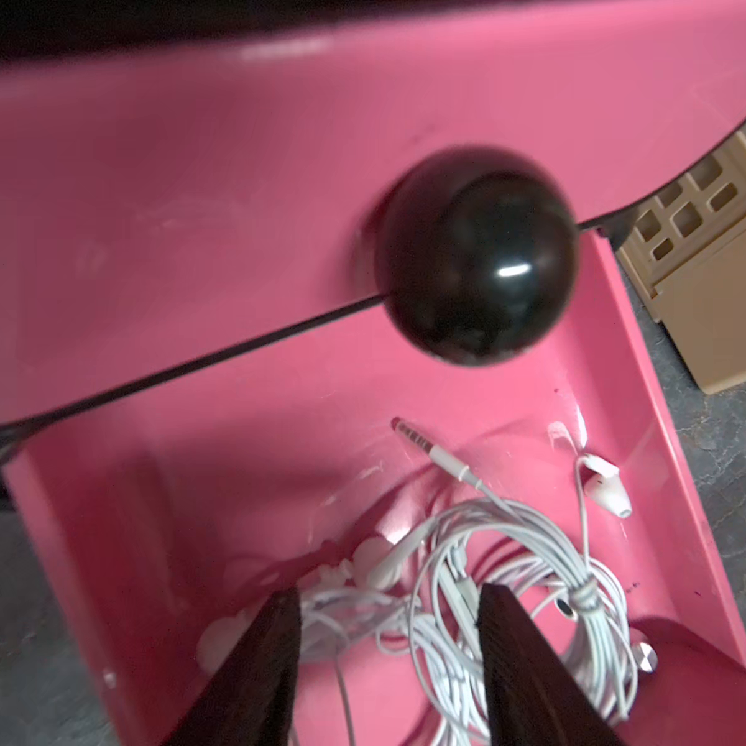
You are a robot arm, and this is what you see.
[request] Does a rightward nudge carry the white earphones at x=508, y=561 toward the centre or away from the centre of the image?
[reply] away from the centre
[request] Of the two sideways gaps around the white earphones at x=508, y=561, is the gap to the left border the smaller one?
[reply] no
